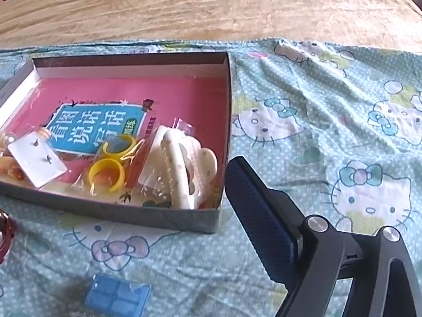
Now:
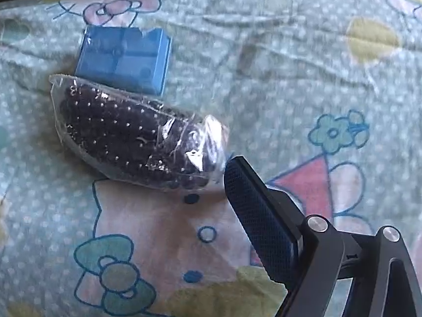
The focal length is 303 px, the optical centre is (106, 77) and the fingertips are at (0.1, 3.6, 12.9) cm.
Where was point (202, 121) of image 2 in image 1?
out of view
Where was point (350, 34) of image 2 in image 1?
[277, 290]
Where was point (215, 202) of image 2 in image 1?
out of view
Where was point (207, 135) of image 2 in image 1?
out of view
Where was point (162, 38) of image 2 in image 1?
[144, 292]
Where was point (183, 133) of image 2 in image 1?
out of view
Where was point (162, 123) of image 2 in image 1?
out of view
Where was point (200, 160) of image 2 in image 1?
out of view
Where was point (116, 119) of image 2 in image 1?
out of view
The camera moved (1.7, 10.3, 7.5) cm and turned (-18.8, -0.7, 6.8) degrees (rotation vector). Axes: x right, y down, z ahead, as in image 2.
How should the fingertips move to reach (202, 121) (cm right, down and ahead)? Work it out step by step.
In image 1: out of view, so can't triangulate
Depth ~ 11.8 cm
Right of the camera ~ 3.9 cm
Down from the camera ~ 1.8 cm
Offset = (right, down, depth) - fingertips = (3.9, 1.8, 11.8) - (0.1, 3.6, 12.9) = (3.8, -1.8, -1.1) cm
Would the fingertips close on that exact spot? no
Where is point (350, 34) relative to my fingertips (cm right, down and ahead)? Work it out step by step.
In image 1: (277, 290)
Lens distortion: too large to triangulate
Depth ~ 11.7 cm
Right of the camera ~ 12.5 cm
Down from the camera ~ -2.2 cm
Offset = (right, down, depth) - fingertips = (12.5, -2.2, 11.7) - (0.1, 3.6, 12.9) = (12.4, -5.8, -1.2) cm
Would the fingertips close on that exact spot? no
